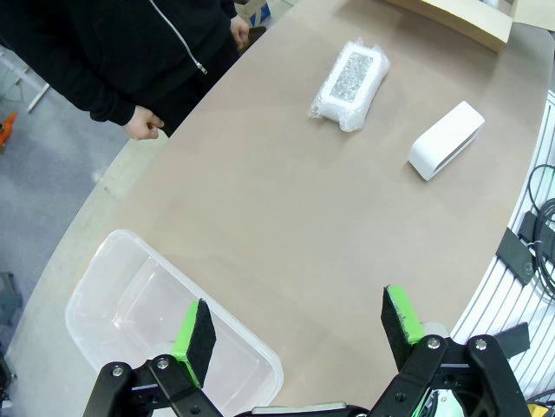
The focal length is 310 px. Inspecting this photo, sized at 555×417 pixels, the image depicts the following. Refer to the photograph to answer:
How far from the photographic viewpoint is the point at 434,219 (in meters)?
0.442

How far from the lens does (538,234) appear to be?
19.39 inches

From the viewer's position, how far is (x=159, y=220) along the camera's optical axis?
1.757 ft

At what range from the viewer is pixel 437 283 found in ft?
1.366

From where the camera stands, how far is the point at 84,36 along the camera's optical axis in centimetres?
46.0

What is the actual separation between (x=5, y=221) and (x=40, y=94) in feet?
3.809

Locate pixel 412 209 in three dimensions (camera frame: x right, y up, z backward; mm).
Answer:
(210, 4, -454)

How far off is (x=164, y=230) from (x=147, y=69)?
0.348 meters

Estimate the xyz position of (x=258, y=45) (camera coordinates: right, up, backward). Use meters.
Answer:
(-0.037, 0.355, -0.604)

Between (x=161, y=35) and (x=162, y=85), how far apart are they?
4.87 inches

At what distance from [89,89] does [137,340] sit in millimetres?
509

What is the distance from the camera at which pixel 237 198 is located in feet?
1.694

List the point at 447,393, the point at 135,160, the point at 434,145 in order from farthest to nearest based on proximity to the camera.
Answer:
1. the point at 135,160
2. the point at 447,393
3. the point at 434,145

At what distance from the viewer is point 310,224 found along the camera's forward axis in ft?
1.575

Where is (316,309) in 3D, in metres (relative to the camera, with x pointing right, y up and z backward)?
(0.060, -0.143, -0.444)

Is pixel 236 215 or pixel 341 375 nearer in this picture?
pixel 341 375

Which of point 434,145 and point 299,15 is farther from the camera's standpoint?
point 299,15

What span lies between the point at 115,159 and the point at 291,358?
5.654 feet

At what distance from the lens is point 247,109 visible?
1.839ft

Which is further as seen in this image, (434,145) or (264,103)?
(264,103)

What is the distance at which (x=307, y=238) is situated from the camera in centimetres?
47.5

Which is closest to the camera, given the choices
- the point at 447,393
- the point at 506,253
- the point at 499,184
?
the point at 499,184

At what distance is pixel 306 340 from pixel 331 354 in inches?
1.69
